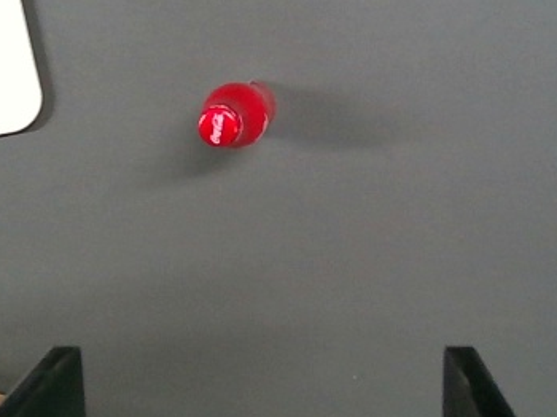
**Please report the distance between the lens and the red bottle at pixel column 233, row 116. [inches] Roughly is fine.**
16 in

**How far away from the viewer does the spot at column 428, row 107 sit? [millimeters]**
576 mm

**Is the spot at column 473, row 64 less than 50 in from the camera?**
Yes

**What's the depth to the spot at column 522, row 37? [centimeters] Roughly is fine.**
55 cm

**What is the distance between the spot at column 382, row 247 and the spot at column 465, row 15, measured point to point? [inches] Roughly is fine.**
9 in

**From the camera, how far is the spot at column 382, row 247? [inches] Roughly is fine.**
25 in

